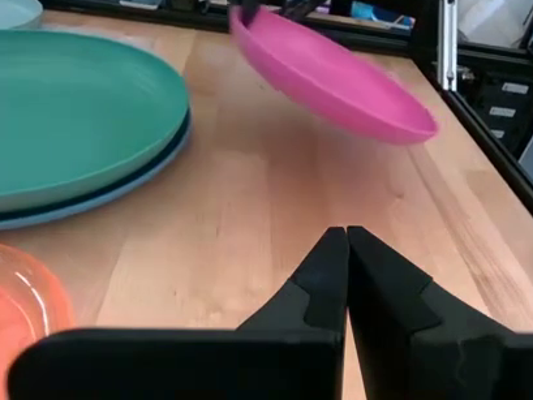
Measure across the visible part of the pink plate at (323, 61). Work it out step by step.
Actual span ≈ 17.0 cm
Opposite edges: (231, 23), (429, 136)
Apparent span = √((429 - 231)² + (136 - 23)²) = 228 px
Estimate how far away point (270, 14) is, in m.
0.383
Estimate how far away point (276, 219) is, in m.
0.305
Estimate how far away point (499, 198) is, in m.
0.378
